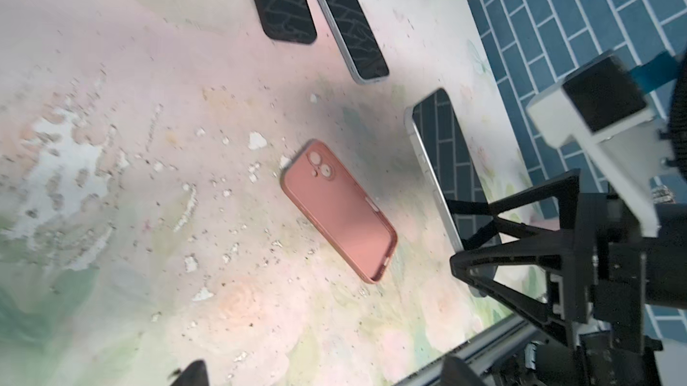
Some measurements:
Input: Whats the length of the phone case
Measure in millimeters.
Output: 155
Input: Please tell me the depth of the phone case as seen from the camera. Measure in millimeters.
Output: 352
